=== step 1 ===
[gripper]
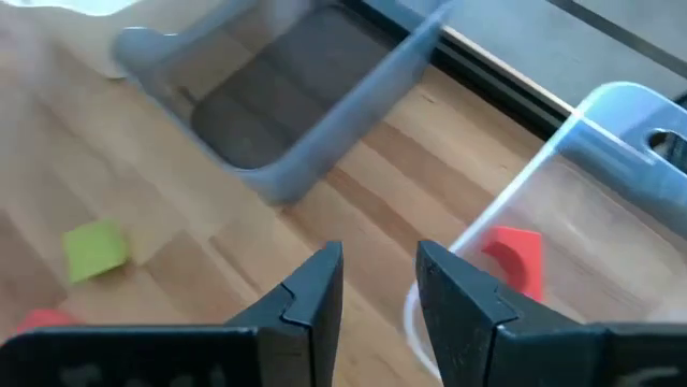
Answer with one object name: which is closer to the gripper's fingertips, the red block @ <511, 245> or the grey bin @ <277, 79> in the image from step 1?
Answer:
the red block
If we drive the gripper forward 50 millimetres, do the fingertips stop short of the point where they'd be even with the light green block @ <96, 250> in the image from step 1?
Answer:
yes
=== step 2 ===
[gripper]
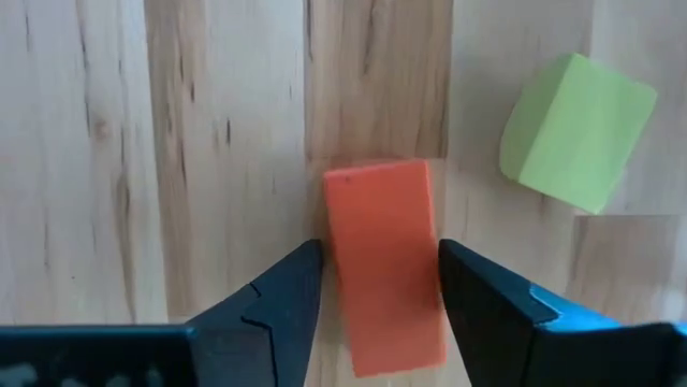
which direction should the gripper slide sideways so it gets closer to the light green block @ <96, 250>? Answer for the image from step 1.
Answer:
left
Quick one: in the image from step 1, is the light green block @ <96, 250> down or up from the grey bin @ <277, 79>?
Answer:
down
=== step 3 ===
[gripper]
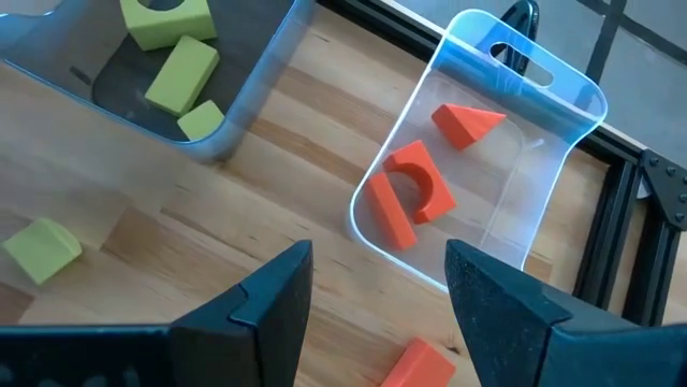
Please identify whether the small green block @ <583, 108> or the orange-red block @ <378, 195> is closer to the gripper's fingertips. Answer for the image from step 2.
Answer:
the orange-red block
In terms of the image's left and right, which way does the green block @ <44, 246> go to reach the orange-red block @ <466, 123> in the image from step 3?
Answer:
right
